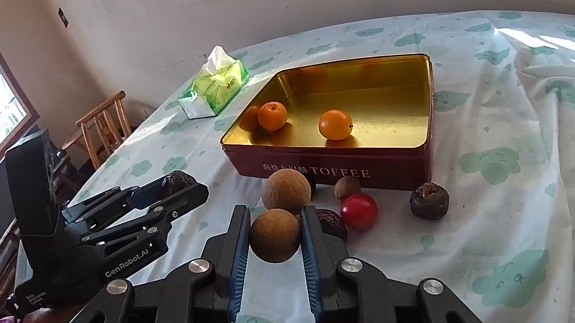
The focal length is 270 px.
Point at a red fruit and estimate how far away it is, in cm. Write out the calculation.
Pixel: (358, 211)
Opposite edges: (355, 229), (362, 193)
Apparent size = √((362 − 355)² + (229 − 193)²) = 37 px
Physical size ≈ 3.0 cm
Distance = focal length × physical size / apparent size = 270 × 3.0 / 37 = 21.9 cm
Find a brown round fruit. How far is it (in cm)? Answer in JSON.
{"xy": [274, 233], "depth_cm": 10.3}
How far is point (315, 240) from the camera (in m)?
0.093
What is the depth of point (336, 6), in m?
0.728
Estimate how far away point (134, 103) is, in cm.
207.1
